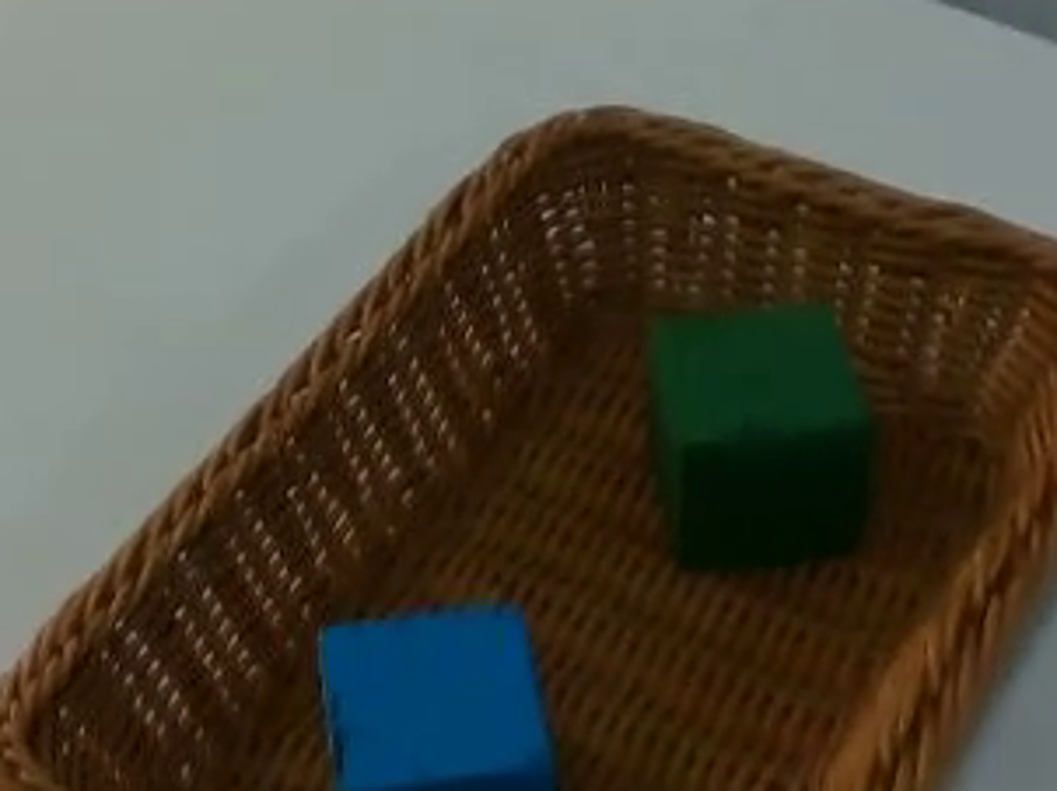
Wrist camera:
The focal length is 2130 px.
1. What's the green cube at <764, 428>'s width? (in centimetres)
5.4 cm
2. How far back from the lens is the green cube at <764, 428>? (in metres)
0.536 m
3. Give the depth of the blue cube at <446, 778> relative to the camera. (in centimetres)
46.7 cm
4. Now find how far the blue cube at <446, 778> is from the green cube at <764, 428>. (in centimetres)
13.1 cm
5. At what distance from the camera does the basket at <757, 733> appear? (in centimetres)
53.4 cm
